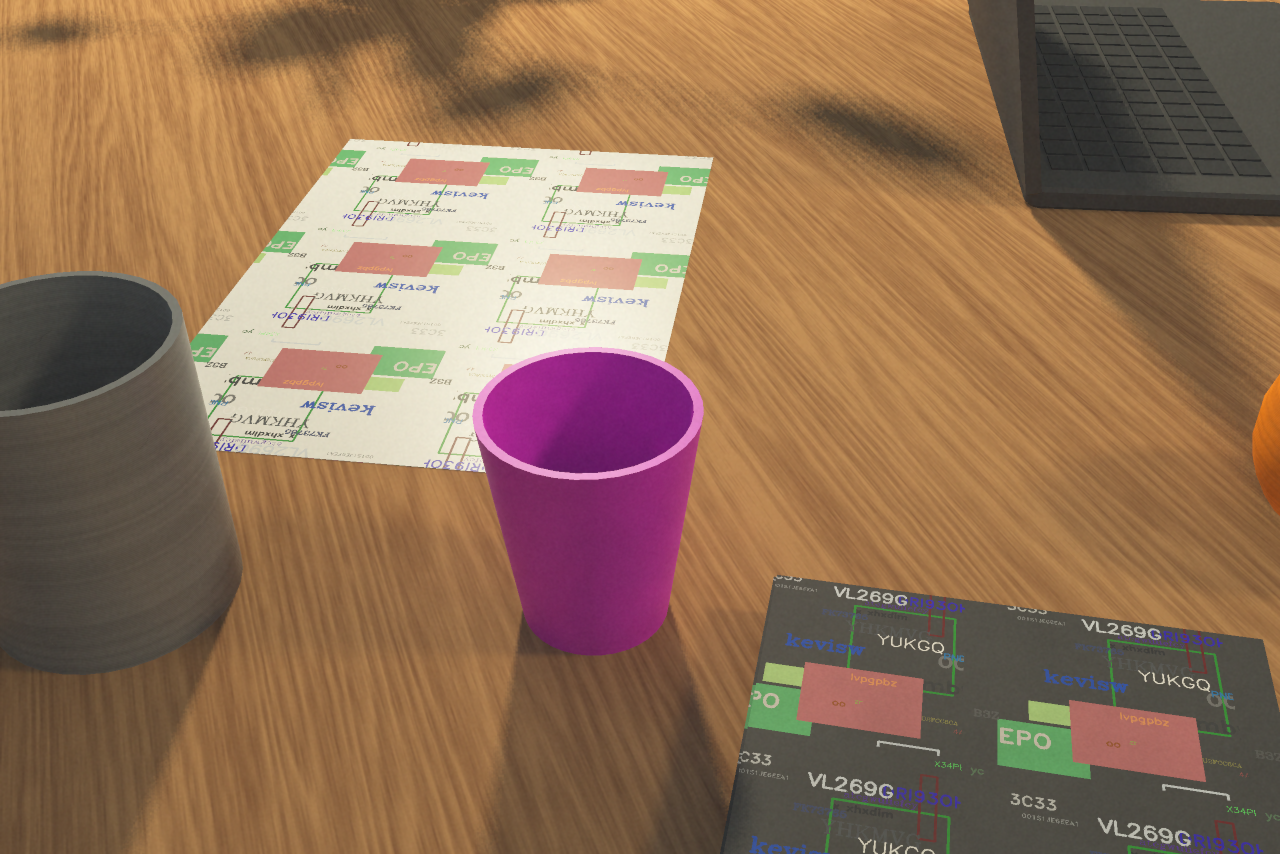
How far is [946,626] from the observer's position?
1.372 feet

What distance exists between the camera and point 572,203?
0.700 metres

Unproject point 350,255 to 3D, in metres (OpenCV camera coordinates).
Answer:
(-0.142, -0.084, 0.656)

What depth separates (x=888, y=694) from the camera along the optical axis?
1.297ft

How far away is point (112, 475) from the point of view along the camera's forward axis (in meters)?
0.393

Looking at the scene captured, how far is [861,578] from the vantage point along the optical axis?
1.517ft

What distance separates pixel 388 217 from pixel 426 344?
128 millimetres

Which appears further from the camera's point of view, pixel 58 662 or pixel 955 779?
pixel 58 662

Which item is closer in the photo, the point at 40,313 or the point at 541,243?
the point at 40,313

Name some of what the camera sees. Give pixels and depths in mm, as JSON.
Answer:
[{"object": "laptop", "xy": [1138, 102], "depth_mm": 771}]

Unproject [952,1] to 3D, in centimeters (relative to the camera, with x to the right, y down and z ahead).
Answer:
(22.4, -30.5, 95.7)

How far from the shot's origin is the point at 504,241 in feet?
2.185

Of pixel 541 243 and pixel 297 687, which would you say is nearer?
pixel 297 687

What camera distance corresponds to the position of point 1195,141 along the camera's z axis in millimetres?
724

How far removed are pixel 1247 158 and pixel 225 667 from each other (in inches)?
22.64

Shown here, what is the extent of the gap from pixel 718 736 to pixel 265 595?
0.165 m

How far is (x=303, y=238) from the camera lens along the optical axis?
67.1 centimetres

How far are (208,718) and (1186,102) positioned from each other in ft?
2.083
